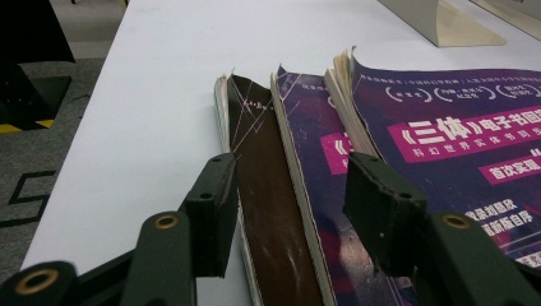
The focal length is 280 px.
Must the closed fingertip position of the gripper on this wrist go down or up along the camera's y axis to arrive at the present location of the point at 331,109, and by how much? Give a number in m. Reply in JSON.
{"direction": "up", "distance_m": 0.034}

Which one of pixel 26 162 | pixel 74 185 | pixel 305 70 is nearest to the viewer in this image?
pixel 74 185

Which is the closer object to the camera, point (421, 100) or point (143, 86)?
point (421, 100)

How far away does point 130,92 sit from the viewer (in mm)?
191

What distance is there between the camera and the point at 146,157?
153 millimetres

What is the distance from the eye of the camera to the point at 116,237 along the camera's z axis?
122 millimetres

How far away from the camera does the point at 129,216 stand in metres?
0.13

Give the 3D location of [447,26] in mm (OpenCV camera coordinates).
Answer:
(191, -138, 297)

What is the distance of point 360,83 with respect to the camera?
0.16 m

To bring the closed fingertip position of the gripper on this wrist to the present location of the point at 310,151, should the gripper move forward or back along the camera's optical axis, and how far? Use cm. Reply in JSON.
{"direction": "forward", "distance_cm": 2.4}

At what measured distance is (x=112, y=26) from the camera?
1.65 metres

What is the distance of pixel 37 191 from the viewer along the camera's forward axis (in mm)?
868

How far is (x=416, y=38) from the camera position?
27.5cm

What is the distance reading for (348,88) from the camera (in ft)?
0.51

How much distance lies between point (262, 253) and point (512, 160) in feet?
0.43

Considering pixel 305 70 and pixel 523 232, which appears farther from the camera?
pixel 305 70

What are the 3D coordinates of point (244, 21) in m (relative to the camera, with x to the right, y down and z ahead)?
(-0.026, -0.134, 0.278)

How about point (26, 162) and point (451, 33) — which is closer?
point (451, 33)

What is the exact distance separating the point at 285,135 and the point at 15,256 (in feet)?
3.09

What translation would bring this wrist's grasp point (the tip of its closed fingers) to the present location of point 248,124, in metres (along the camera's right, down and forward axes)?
(-0.022, -0.024, 0.042)

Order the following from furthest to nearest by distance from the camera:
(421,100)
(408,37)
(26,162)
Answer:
1. (26,162)
2. (408,37)
3. (421,100)

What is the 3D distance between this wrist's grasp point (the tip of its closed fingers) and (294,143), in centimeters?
2.8

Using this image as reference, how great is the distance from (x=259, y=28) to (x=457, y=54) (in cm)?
18.9

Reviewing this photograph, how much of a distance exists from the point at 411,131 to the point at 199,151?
0.379ft

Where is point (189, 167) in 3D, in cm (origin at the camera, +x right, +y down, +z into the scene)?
(-4.4, 0.8, 15.1)

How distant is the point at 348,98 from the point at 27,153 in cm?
122.1
